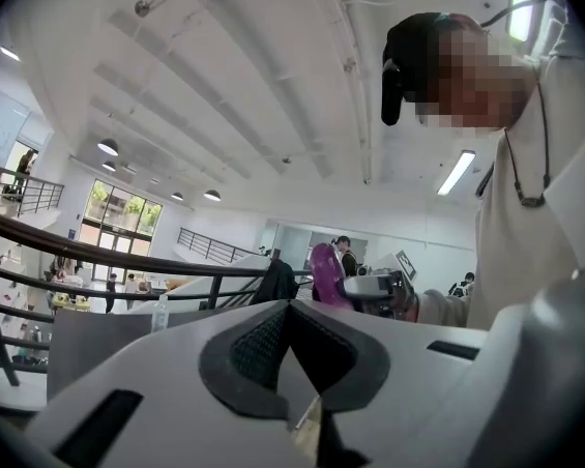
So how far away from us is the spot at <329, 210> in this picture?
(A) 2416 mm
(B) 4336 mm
(B)
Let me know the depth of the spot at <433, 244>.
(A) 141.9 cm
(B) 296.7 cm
(B)
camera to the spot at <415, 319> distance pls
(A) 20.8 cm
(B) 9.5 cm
(A)
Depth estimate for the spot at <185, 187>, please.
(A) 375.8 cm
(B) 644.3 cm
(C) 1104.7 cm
(B)
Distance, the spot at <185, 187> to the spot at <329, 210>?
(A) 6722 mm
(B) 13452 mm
(A)
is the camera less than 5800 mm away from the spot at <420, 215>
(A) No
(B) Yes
(B)
